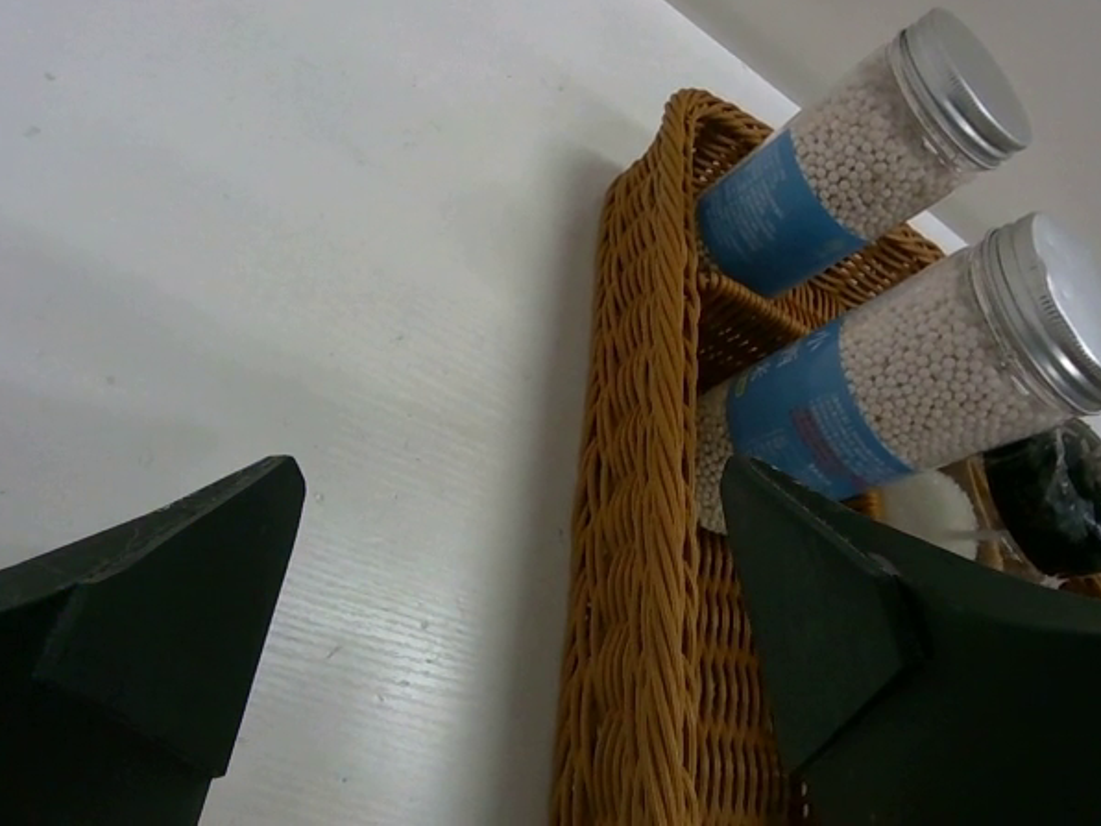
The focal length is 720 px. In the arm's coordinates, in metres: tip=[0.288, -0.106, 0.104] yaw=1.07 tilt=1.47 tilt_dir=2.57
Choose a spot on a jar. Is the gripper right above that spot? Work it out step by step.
Jar: pixel (924, 115)
Going straight down, the gripper lands at: (345, 586)
Error right in the picture ≈ 0.120 m
Error up in the picture ≈ 0.137 m
Picture right, in the arm's axes = (cos(yaw), sin(yaw)) = (cos(1.07), sin(1.07)) = (0.480, 0.877)
Picture up, in the arm's axes = (-sin(yaw), cos(yaw)) = (-0.877, 0.480)
Move = error right * picture right + error up * picture up = 0.120 * (0.480, 0.877) + 0.137 * (-0.877, 0.480) = (-0.063, 0.171) m
Goal = tip + move = (0.288, -0.106) + (-0.063, 0.171) = (0.225, 0.065) m
Length of the move = sqrt((-0.063)^2 + 0.171^2) = 0.182 m
Lined up (within 0.02 m)? 0.182 >= 0.02, so no
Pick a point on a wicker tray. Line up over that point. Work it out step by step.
Wicker tray: pixel (665, 741)
Going straight down, the gripper lands at: (345, 586)
Error right in the picture ≈ 0.067 m
Error up in the picture ≈ -0.044 m
Picture right, in the arm's axes = (cos(yaw), sin(yaw)) = (cos(1.07), sin(1.07)) = (0.480, 0.877)
Picture up, in the arm's axes = (-sin(yaw), cos(yaw)) = (-0.877, 0.480)
Move = error right * picture right + error up * picture up = 0.067 * (0.480, 0.877) + (-0.044) * (-0.877, 0.480) = (0.071, 0.038) m
Goal = tip + move = (0.288, -0.106) + (0.071, 0.038) = (0.359, -0.068) m
Length of the move = sqrt(0.071^2 + 0.038^2) = 0.081 m
Already lined up (within 0.02 m)? 0.081 >= 0.02, so no
